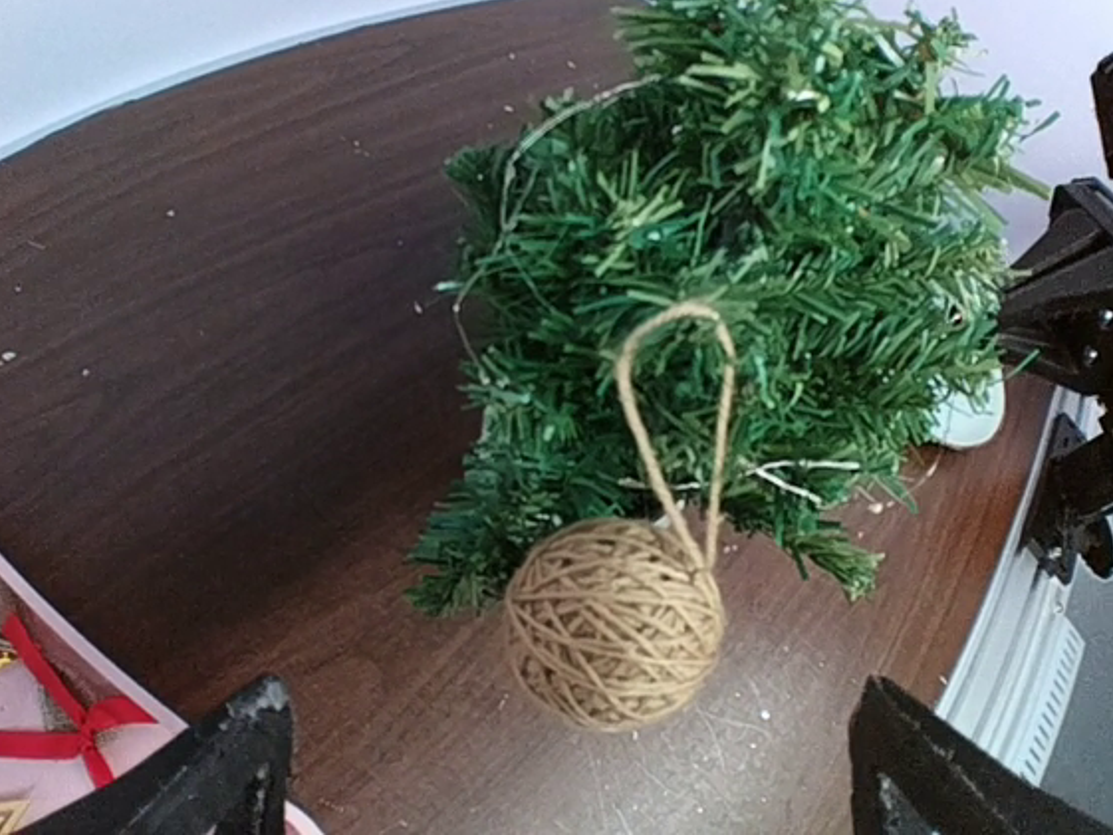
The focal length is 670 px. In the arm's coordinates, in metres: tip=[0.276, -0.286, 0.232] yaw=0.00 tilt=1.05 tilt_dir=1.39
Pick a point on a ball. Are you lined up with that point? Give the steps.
Ball: pixel (614, 607)
Spot straight below the gripper: (429, 757)
Gap right in the image ≈ 0.019 m
Gap up in the image ≈ 0.029 m
Image right, in the arm's axes = (cos(yaw), sin(yaw)) = (cos(0.00), sin(0.00)) = (1.000, 0.000)
Image up, in the arm's axes = (-sin(yaw), cos(yaw)) = (0.000, 1.000)
Move = gap right × image right + gap up × image up = 0.019 × (1.000, 0.000) + 0.029 × (0.000, 1.000) = (0.019, 0.029) m
Goal = tip + move = (0.276, -0.286) + (0.019, 0.029) = (0.295, -0.257) m
Distance to move = √(0.019² + 0.029²) = 0.035 m
Lined up (within 0.02 m)? 0.035 ≥ 0.02, so no
